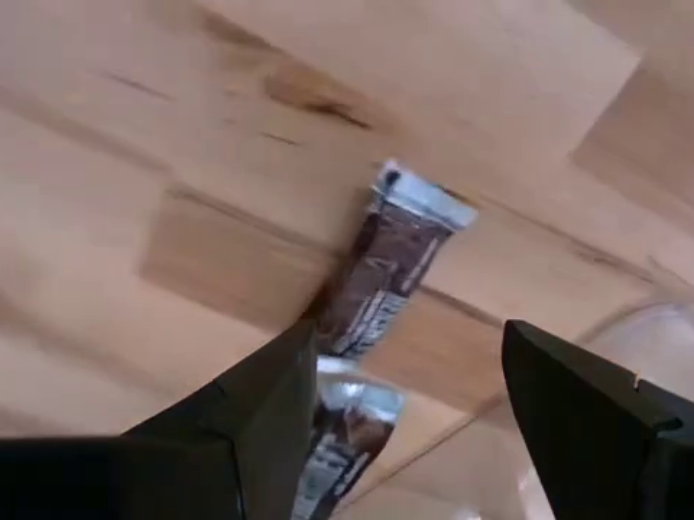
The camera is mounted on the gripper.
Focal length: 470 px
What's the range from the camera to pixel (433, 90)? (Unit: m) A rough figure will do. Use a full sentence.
Relative to the camera, pixel (433, 90) sits at a depth of 0.13 metres.
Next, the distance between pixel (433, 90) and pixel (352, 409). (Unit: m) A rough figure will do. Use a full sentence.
The real-world distance between pixel (433, 90) and pixel (352, 409) is approximately 0.12 metres.
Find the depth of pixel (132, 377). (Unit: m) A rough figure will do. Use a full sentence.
Seen from the camera, pixel (132, 377) lies at a depth of 0.18 metres.
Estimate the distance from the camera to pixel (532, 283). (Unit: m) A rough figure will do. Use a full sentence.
Measured from the camera, pixel (532, 283) is 0.16 metres away.
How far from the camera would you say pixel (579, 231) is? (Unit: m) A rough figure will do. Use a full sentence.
The scene depth at pixel (579, 231) is 0.15 metres.
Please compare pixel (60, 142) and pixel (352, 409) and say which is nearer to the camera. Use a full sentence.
Out of pixel (60, 142) and pixel (352, 409), closest to the camera is pixel (60, 142).
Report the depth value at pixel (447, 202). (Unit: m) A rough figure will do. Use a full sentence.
The estimated depth of pixel (447, 202) from the camera is 0.14 metres.
